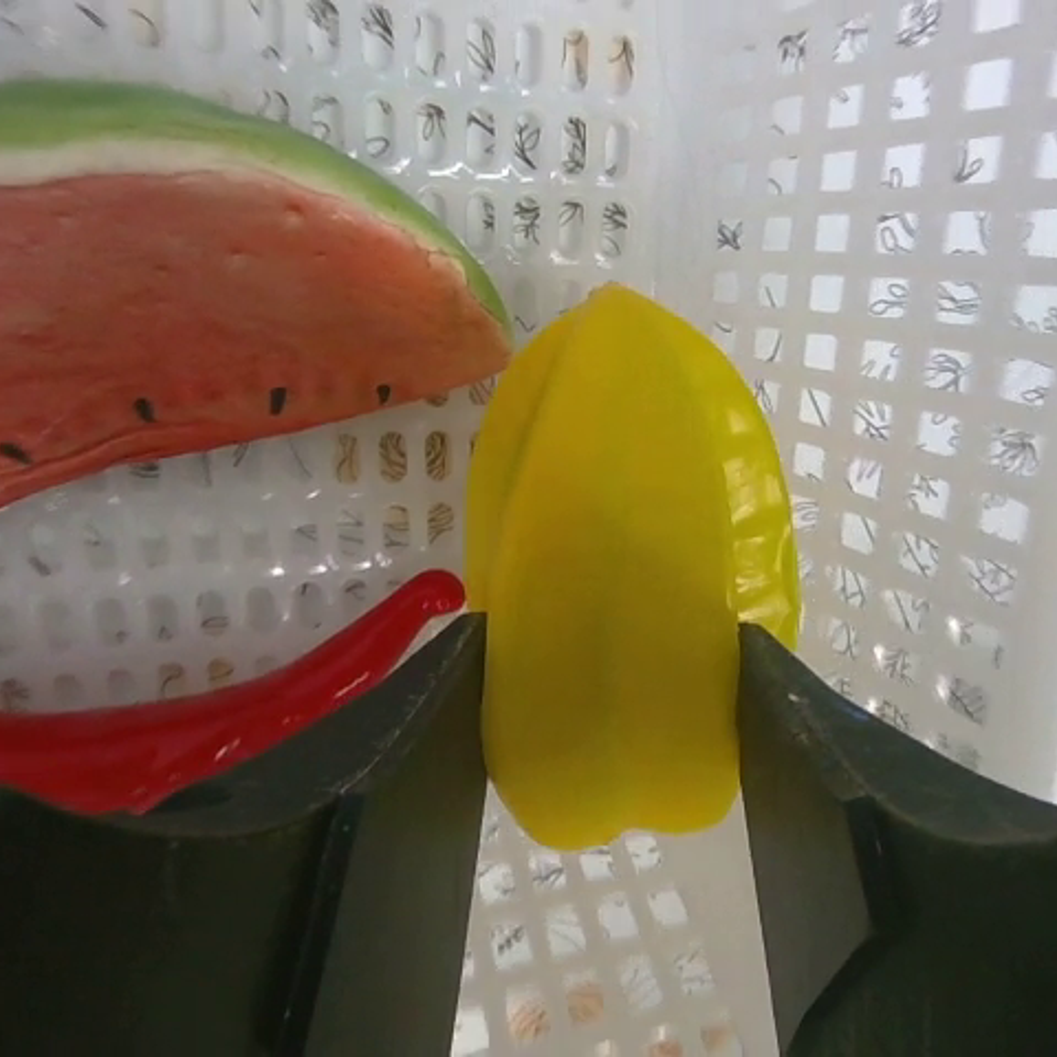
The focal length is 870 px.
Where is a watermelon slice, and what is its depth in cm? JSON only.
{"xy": [170, 276], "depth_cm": 12.8}
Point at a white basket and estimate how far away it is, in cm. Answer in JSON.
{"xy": [950, 221], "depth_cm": 13.4}
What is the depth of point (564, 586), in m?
0.128
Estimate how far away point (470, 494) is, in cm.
14.3
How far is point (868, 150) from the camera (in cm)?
14.4
